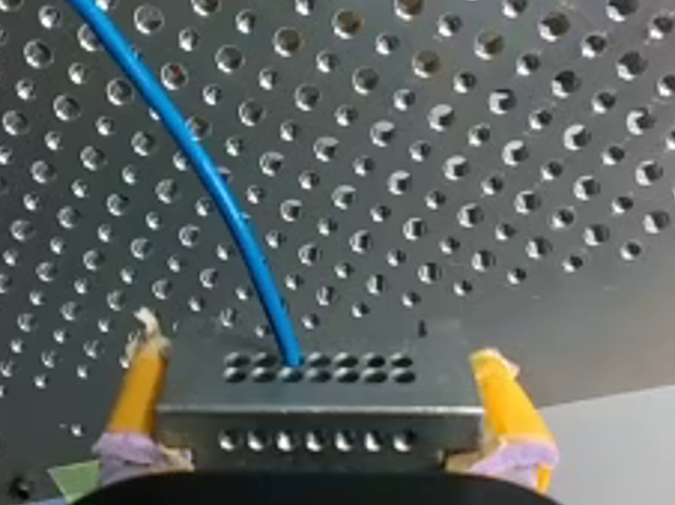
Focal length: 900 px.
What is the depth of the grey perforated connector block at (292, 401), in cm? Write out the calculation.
Physical size ≈ 3.9 cm
Endpoints: (166, 394), (479, 412)
Size in pixels = √((479 - 166)² + (412 - 394)²) = 314 px
Depth = focal length · physical size / size in pixels = 900 · 3.9 / 314 = 11.2 cm
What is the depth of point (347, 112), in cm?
30.3
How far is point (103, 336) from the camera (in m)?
0.362
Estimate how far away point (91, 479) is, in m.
0.413
